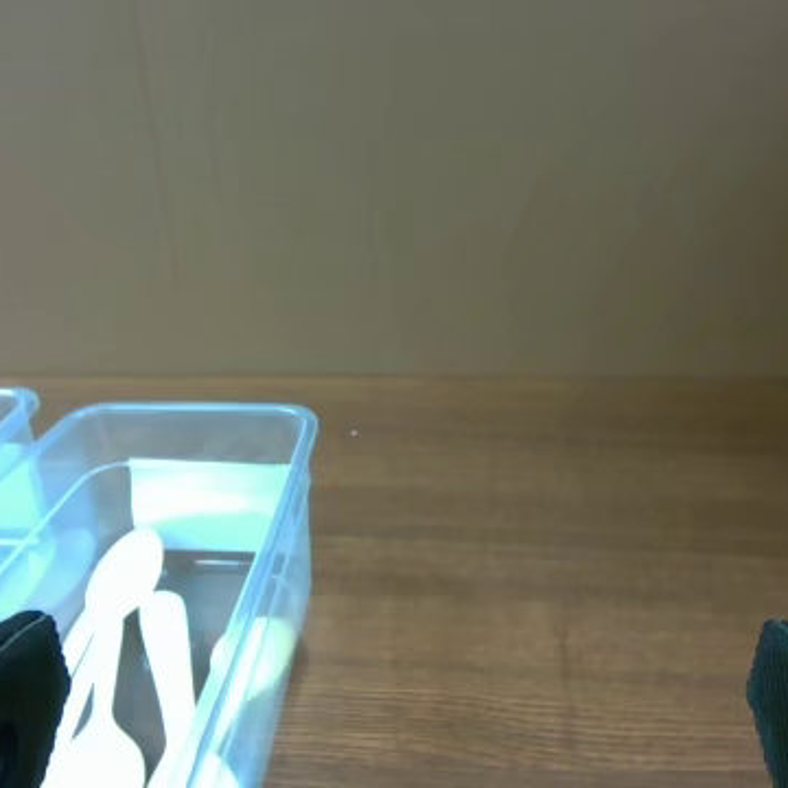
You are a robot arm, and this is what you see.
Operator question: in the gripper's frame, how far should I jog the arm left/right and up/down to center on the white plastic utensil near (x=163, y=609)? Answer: 121 mm to the left, 171 mm down
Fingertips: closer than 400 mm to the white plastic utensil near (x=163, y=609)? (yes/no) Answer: yes
